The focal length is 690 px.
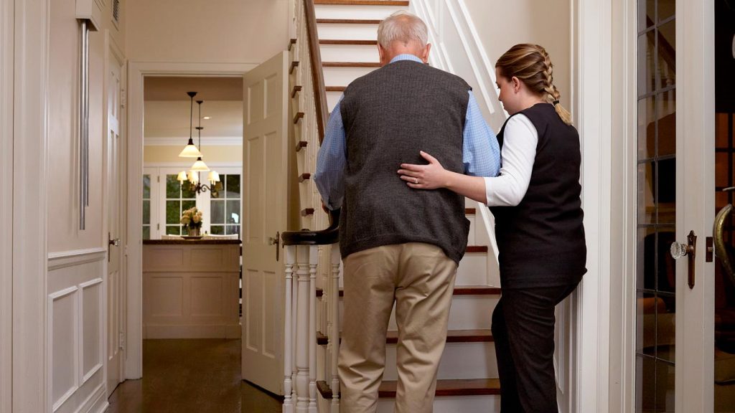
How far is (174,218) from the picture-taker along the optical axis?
1295 cm

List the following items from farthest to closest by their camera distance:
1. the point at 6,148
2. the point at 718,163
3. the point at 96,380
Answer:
the point at 96,380 > the point at 6,148 > the point at 718,163

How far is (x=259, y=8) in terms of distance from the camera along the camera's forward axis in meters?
5.46

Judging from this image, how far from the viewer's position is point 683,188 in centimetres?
193

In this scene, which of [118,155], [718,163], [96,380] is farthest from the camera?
[118,155]

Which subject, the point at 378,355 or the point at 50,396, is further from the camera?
the point at 50,396

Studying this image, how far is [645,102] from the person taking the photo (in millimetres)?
2123

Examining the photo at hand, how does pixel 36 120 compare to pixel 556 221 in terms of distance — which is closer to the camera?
pixel 556 221

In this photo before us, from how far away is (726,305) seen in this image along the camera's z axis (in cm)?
179

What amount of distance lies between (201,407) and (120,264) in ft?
4.55

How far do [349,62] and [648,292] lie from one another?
2.97 metres

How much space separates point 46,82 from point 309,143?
137 cm

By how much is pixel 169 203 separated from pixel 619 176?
11.7 meters

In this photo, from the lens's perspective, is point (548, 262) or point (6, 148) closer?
point (548, 262)

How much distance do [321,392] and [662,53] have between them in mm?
1636

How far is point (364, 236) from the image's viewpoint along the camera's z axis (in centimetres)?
193

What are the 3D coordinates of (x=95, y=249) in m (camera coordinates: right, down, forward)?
(-1.62, 0.26, 4.14)

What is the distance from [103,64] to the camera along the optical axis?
4453 mm

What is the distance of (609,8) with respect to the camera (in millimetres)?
2240

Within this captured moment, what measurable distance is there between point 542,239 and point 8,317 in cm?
210

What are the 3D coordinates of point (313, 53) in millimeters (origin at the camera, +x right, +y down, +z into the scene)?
(-260, -735, 3322)

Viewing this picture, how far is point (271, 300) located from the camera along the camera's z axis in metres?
4.93

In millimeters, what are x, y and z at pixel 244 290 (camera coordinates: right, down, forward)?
(-944, 642, 5312)
